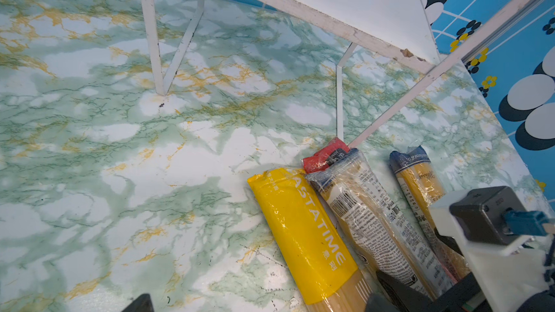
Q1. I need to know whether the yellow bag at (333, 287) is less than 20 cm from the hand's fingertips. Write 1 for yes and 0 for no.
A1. 1

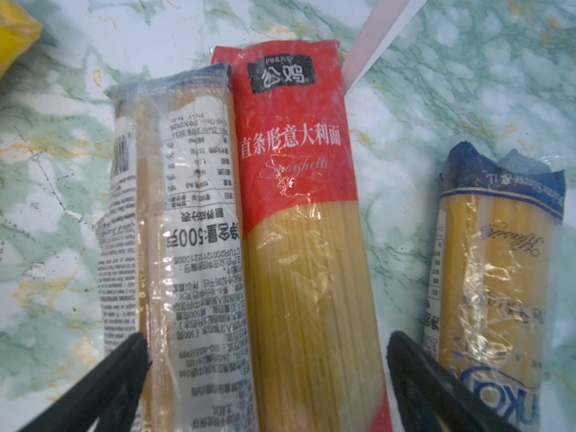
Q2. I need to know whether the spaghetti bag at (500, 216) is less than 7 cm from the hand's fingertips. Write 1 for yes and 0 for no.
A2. 0

